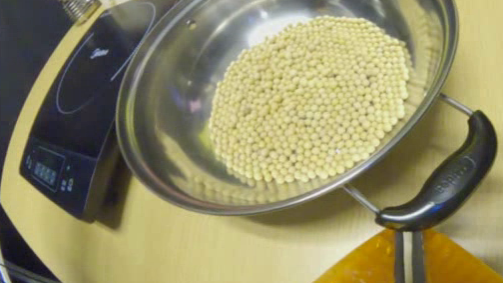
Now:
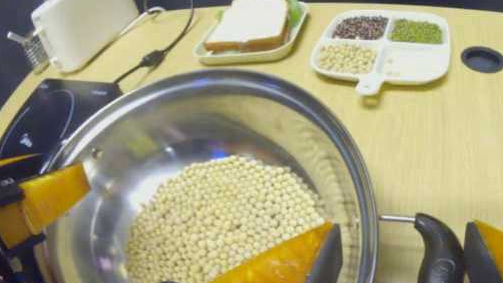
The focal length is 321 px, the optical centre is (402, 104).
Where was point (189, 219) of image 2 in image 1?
[298, 46]
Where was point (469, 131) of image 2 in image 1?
out of view
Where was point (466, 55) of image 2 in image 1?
out of view
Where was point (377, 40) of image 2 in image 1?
out of view
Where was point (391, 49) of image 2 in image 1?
out of view
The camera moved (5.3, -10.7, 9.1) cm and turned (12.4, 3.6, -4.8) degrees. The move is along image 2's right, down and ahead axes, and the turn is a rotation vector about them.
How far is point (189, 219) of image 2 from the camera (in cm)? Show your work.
Same point in image 1: (298, 46)
Lens distortion: too large to triangulate
Depth ≈ 19.1 cm
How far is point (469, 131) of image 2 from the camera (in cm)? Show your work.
Same point in image 1: out of view, so can't triangulate
Depth ≈ 28.5 cm
